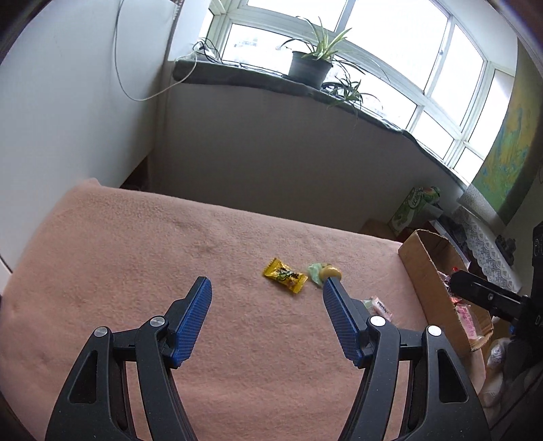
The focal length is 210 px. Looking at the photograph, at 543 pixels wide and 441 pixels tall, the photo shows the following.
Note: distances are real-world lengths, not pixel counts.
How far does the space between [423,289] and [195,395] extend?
362 mm

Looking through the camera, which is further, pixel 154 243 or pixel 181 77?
pixel 181 77

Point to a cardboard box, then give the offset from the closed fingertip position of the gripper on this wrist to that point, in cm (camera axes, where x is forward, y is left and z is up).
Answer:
(431, 267), offset (13.2, -27.2, -3.5)

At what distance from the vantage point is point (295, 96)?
1.806 ft

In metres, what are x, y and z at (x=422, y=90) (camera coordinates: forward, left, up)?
(1.085, -1.278, 1.112)

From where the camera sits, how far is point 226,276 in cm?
22.5

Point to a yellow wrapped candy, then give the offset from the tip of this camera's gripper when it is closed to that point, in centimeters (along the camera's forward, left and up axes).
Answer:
(285,275), offset (10.8, -2.1, -2.4)

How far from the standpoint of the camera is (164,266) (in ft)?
0.681

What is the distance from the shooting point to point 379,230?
0.909m

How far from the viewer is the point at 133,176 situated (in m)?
0.630

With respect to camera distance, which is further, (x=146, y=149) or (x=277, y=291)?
(x=146, y=149)

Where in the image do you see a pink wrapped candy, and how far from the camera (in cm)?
(378,305), 24.6 cm

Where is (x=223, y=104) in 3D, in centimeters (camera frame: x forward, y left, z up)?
(55.5, 13.6, 37.1)

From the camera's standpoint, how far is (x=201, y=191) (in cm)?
76.2

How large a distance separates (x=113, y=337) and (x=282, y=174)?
72.9cm

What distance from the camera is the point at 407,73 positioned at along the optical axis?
1.015m

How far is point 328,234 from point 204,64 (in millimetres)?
583

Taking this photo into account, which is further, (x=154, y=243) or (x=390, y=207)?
(x=390, y=207)

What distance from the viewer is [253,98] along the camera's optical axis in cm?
55.0

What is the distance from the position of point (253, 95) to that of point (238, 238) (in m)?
0.492
